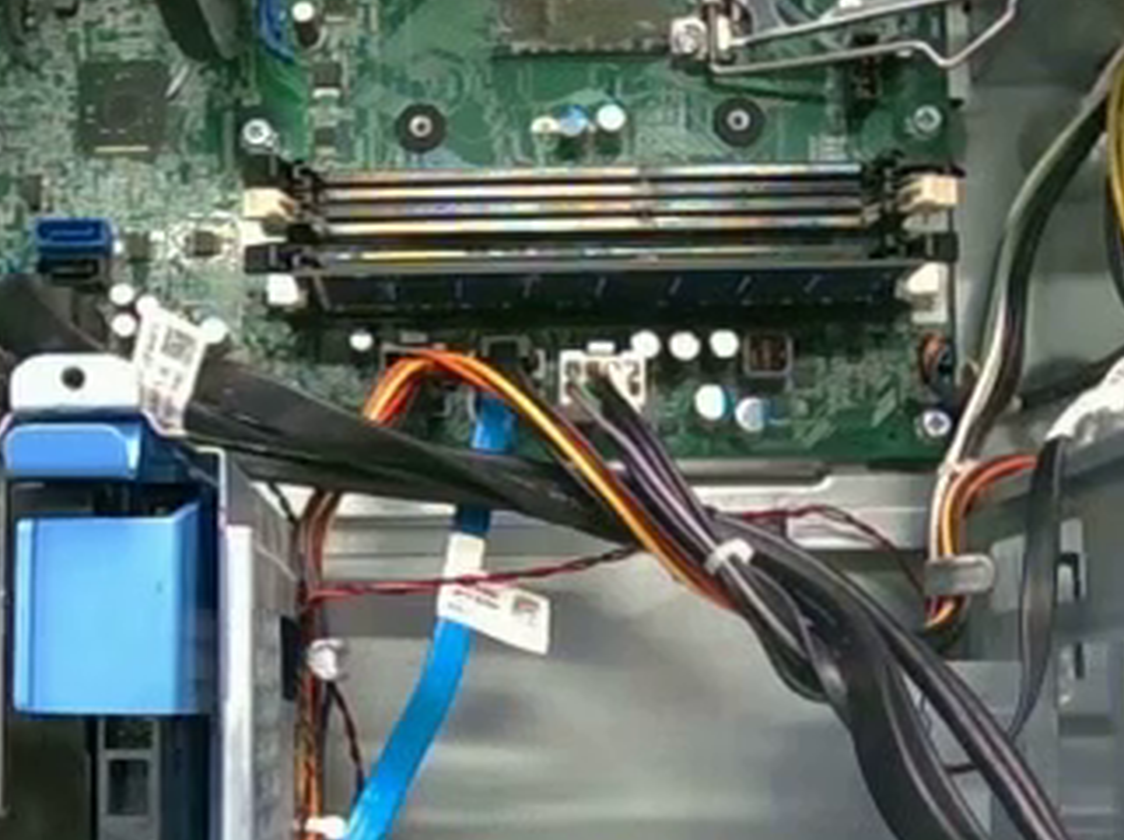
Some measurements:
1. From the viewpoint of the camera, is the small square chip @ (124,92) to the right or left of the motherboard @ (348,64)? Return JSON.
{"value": "left"}
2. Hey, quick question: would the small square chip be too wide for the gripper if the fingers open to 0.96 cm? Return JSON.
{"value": true}
